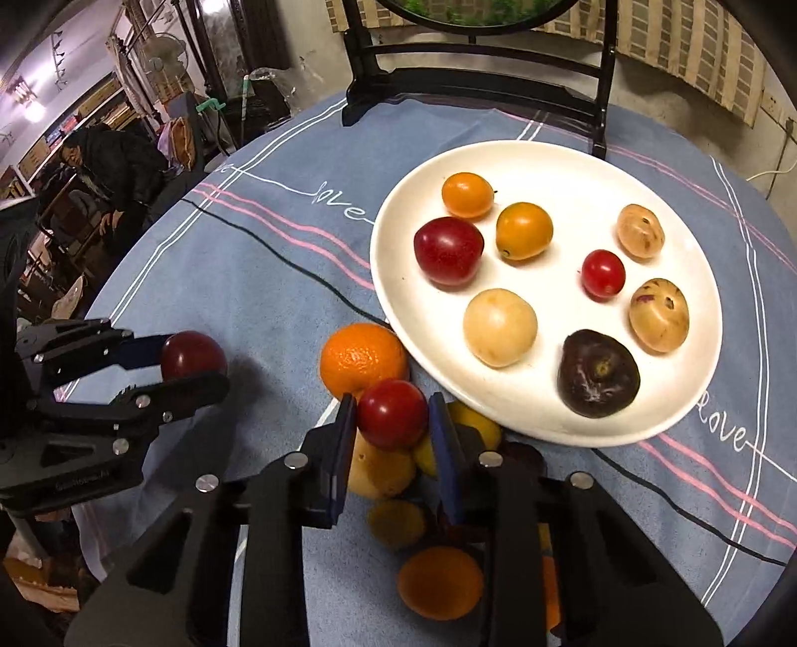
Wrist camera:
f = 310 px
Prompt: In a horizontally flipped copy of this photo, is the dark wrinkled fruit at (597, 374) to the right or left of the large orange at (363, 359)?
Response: Left.

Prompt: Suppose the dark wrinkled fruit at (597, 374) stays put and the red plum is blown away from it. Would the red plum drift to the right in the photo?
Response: No.

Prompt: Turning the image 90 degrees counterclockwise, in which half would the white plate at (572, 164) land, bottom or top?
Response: Top.

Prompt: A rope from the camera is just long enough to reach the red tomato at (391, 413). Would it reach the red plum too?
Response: No.

